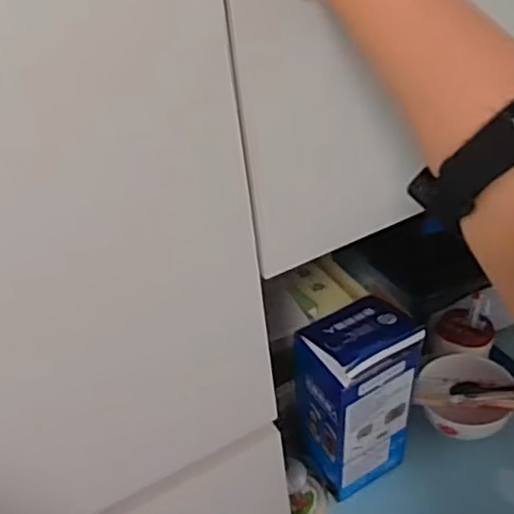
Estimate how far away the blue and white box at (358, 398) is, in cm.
82.3
